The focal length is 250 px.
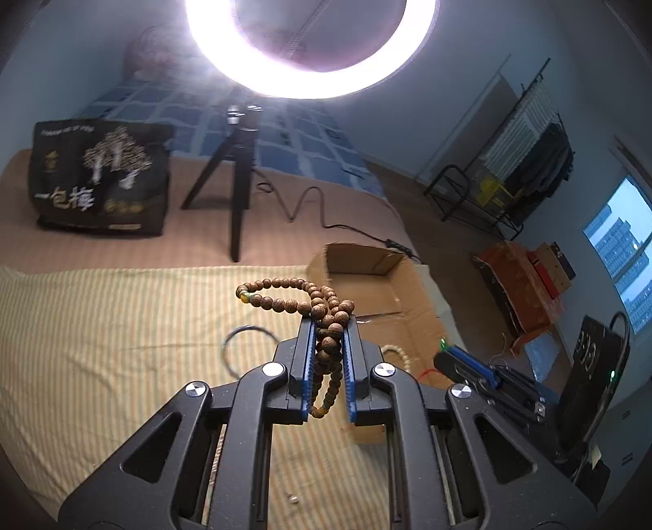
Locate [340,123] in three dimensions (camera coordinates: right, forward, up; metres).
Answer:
(0.096, 1.537, 0.910)

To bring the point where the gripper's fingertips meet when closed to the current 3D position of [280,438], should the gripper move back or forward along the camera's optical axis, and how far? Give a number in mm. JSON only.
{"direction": "forward", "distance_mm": 77}

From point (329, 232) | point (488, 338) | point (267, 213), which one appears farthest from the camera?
point (488, 338)

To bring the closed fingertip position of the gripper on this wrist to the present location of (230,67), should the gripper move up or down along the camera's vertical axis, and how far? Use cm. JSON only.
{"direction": "up", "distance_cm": 21.4}

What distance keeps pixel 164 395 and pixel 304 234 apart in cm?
33.1

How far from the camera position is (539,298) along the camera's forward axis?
3.639 ft

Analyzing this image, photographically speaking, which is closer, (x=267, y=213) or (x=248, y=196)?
(x=248, y=196)

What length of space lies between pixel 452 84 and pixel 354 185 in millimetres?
1553

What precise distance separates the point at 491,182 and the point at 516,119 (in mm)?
636

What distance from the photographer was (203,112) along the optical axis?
1.952 ft

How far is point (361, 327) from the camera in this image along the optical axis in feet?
1.135

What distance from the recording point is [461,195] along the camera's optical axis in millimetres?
1644

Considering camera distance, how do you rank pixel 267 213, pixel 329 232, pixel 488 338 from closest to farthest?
pixel 267 213 → pixel 329 232 → pixel 488 338

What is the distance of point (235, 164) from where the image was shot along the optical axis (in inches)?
10.76

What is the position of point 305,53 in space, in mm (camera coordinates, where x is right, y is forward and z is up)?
(-22, 194, 210)

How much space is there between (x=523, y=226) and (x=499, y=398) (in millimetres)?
3131

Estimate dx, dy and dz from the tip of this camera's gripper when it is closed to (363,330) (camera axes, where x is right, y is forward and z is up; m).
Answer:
(0.052, 0.215, -0.068)

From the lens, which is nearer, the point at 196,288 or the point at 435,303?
the point at 196,288

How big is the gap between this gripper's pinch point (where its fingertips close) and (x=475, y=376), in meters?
0.131

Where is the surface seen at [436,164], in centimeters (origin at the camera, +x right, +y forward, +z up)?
(97.5, 198.1, 83.0)

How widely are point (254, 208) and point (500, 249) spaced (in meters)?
1.587

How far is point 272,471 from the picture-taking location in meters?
0.180

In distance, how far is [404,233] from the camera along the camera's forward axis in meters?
0.615

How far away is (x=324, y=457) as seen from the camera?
0.693 ft

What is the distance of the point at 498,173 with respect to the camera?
1645mm

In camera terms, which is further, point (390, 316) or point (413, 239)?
point (413, 239)

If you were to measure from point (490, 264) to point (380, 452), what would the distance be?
1.596m
